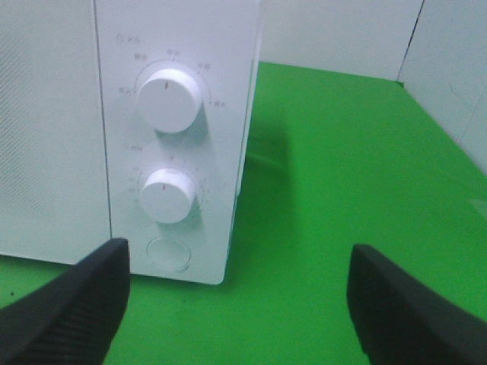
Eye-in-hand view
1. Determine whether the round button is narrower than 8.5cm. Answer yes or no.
Yes
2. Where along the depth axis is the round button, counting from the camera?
30.7cm, roughly.
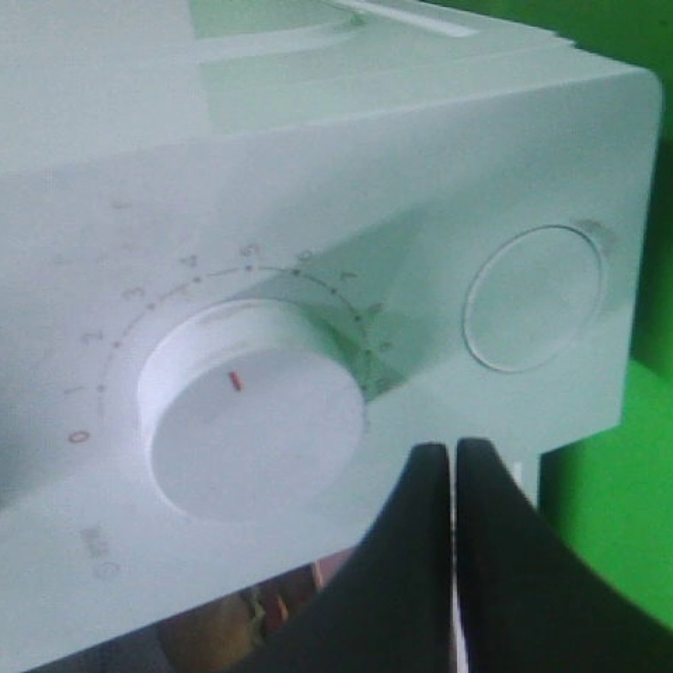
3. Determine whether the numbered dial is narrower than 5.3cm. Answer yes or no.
Yes
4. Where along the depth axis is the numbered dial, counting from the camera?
11.4cm, roughly.
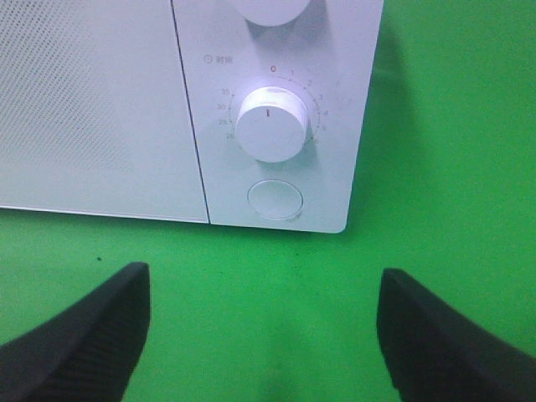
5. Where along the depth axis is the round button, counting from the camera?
26.4cm, roughly.
